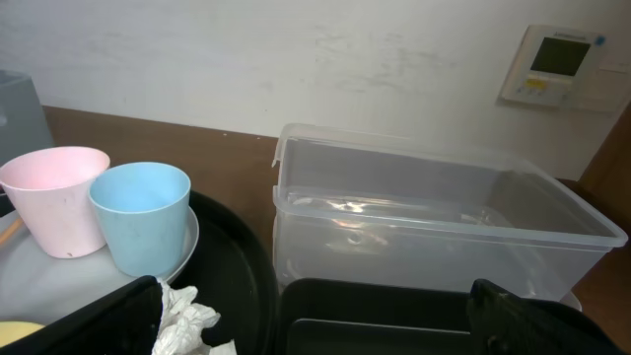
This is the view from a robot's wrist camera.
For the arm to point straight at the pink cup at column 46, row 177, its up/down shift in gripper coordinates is 0.051m down.
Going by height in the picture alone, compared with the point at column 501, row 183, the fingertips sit lower.
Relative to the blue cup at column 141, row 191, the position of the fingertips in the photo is lower.
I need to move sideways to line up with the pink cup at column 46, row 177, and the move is 0.246m left.
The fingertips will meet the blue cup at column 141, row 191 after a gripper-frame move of 0.162m left, 0.066m down and 0.193m forward.
